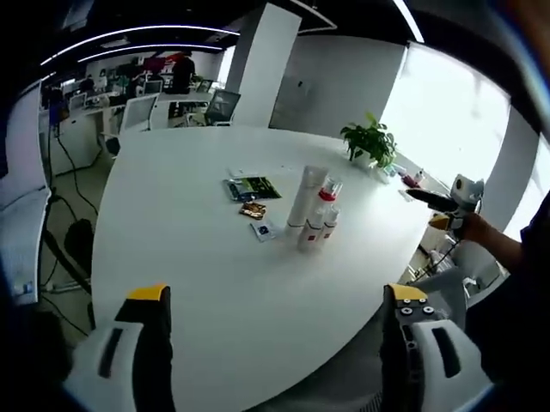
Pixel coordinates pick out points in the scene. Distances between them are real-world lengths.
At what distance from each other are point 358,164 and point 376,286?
881 millimetres

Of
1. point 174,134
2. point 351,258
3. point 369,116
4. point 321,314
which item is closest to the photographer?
point 321,314

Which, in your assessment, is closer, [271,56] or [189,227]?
[189,227]

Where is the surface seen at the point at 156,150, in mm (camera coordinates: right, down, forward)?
(-512, -233, 614)

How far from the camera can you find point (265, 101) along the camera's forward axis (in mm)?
2716

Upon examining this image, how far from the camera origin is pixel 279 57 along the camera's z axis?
2.234 meters

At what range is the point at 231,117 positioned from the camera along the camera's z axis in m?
1.885

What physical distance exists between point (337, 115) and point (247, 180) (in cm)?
269.8

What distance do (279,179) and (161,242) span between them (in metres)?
0.457

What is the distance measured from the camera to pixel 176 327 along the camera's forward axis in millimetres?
208

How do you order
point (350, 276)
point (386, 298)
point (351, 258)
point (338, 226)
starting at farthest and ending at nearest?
point (338, 226), point (351, 258), point (350, 276), point (386, 298)

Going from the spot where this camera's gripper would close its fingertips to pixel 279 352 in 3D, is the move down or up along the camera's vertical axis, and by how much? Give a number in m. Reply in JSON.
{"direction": "down", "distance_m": 0.188}

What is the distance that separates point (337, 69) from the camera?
7.685 ft

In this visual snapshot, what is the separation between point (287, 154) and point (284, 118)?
122.10 inches

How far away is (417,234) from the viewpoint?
2.104ft

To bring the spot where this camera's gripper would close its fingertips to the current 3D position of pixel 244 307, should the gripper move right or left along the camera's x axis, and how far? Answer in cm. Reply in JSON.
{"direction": "left", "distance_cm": 5.7}

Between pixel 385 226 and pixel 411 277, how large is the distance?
1.542 meters

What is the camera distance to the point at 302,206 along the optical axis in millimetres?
395

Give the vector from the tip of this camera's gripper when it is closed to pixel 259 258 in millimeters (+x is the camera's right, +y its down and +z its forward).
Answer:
(-38, 61, 246)

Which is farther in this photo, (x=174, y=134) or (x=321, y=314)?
(x=174, y=134)

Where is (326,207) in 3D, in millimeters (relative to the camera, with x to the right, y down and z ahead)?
(108, 3, 401)

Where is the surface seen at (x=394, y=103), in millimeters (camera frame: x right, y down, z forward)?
(1661, -1463, 1878)

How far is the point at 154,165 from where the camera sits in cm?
53.1

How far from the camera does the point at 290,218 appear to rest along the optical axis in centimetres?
42.4

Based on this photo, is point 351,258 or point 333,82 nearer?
point 351,258

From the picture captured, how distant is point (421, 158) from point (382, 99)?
99.4cm

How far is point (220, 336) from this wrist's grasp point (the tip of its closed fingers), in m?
0.206
